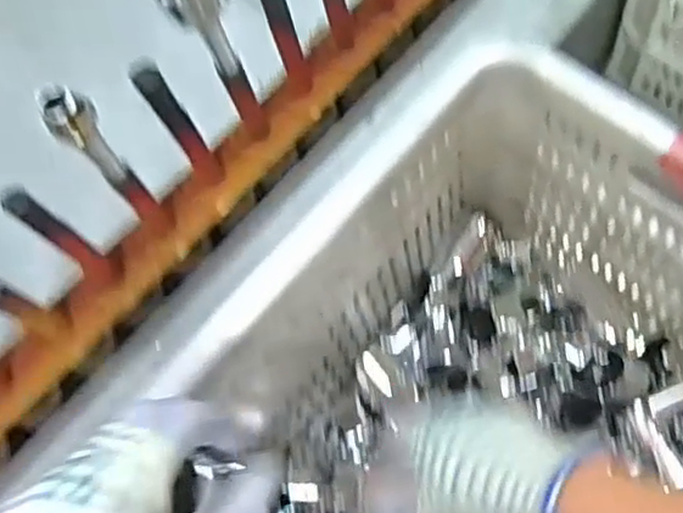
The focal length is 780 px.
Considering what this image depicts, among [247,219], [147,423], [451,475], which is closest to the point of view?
[147,423]

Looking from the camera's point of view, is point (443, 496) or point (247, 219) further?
point (247, 219)

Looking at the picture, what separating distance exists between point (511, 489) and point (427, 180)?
224 mm

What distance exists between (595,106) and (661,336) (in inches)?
10.74

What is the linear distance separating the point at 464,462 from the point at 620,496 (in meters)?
0.093

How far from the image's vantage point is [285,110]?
614 mm

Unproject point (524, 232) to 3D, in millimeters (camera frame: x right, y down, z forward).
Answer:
(162, -22, 672)

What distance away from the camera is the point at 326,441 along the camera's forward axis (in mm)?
662

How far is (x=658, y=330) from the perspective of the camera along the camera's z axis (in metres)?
0.647

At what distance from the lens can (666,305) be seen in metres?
0.613

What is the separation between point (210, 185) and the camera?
23.65 inches

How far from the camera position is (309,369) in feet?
1.960

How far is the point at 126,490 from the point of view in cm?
32.6

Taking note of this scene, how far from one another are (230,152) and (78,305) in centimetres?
15.4

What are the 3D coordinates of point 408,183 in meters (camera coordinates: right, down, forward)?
(0.046, -0.049, 0.515)

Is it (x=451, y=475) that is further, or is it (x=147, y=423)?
(x=451, y=475)

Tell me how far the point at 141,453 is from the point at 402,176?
9.67 inches

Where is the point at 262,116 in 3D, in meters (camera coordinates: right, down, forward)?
(-0.058, -0.107, 0.607)

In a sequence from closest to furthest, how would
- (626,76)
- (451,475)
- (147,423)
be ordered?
(147,423) < (451,475) < (626,76)

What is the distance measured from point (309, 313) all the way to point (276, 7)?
0.209 m

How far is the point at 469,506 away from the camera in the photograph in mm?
430

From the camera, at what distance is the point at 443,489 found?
446mm

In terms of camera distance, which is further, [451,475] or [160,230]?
[160,230]
